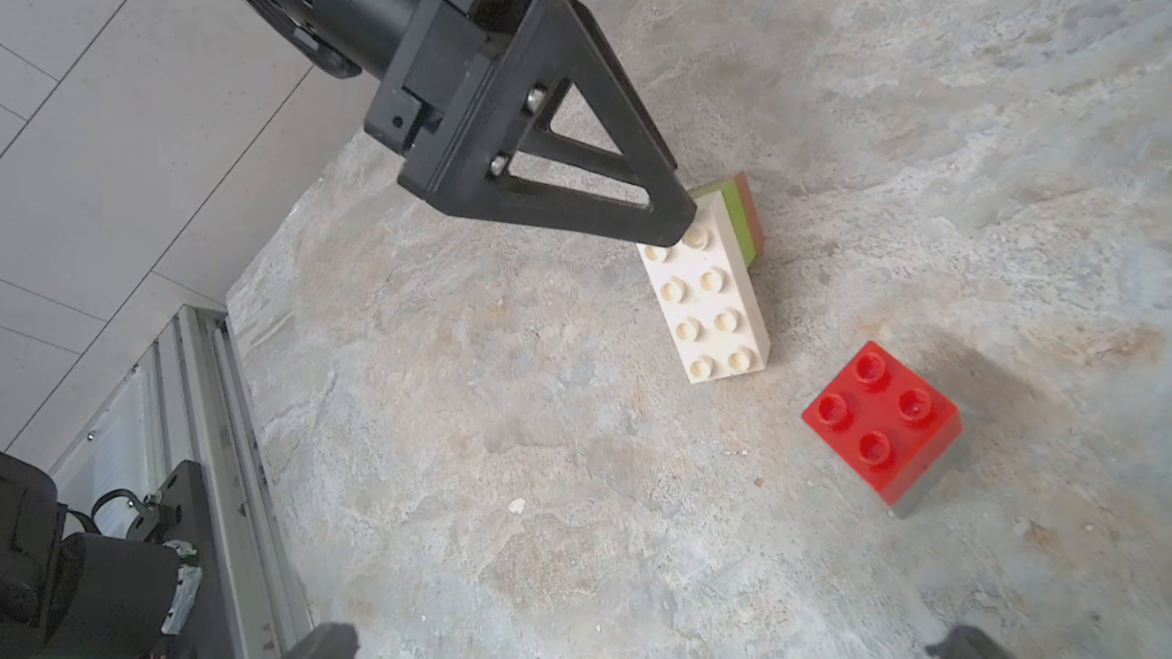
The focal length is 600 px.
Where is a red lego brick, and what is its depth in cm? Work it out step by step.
Pixel: (884, 417)
Edge pixels: (845, 462), (922, 380)
Span in the image = sqrt((922 - 845)^2 + (462 - 380)^2) = 112 px
Actual span ≈ 3.1 cm
Depth = focal length * actual span / span in the image = 600 * 3.1 / 112 = 16.6 cm
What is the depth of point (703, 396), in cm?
25.5
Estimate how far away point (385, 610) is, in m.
0.297
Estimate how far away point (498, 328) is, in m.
0.342
